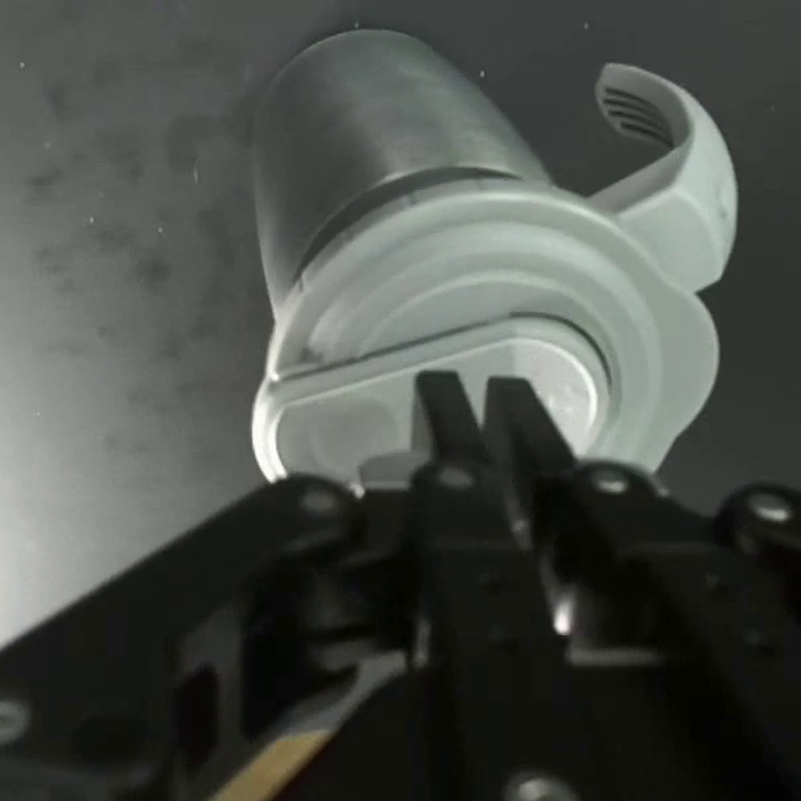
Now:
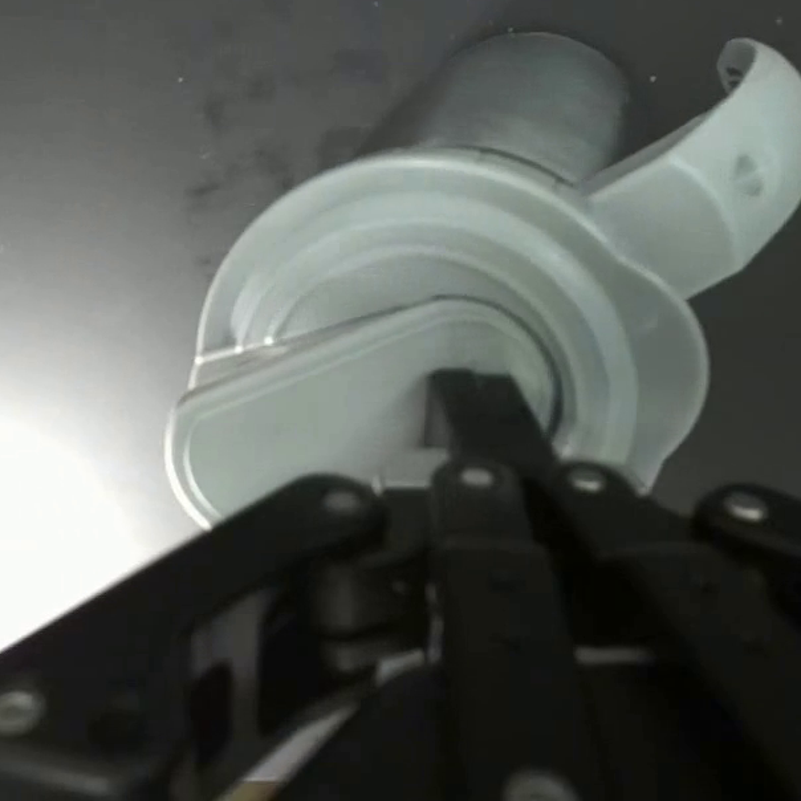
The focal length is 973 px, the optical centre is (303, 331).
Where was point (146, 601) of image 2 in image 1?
on the gripper
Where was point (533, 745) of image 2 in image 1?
on the gripper
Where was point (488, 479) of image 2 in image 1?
on the gripper
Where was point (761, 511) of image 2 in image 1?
on the gripper
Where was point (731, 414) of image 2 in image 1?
hidden
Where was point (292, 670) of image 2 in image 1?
on the gripper
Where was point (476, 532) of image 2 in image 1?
on the gripper
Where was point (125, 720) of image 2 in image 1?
on the gripper
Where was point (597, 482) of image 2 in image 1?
on the gripper
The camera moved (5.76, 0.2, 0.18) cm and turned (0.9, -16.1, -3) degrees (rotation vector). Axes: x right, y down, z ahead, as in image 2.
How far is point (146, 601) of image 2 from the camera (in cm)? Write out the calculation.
Match in image 1: it moves with the camera, so can't triangulate
Depth ≈ 10.1 cm
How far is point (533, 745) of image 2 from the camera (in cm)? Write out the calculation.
Match in image 1: it moves with the camera, so can't triangulate
Depth ≈ 7.4 cm
